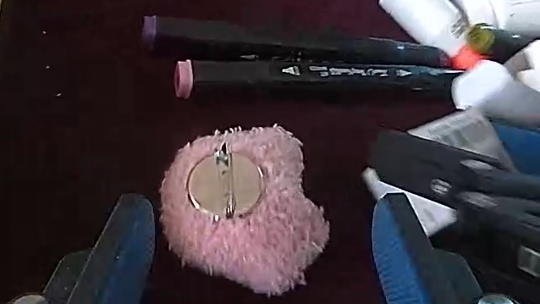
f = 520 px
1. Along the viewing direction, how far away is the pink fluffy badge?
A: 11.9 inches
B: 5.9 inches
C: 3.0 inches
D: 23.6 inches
B: 5.9 inches
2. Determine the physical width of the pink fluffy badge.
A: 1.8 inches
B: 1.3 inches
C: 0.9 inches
A: 1.8 inches
